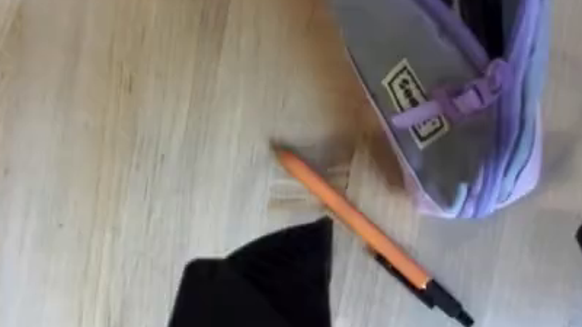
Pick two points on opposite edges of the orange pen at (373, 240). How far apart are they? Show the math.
True span ≈ 15.4 cm
Edge pixels: (273, 149), (468, 326)
Span in pixels = √((468 − 273)² + (326 − 149)²) = 263 px
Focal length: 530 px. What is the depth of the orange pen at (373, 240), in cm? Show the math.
Depth = focal length × true span / span in pixels = 530 × 15.4 / 263 = 31.0 cm
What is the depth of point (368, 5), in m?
0.252
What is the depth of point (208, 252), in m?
0.328
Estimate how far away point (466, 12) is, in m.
0.230
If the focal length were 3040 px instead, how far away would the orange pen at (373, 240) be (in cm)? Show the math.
Depth = focal length × true span / span in pixels = 3040 × 15.4 / 263 = 178.0 cm
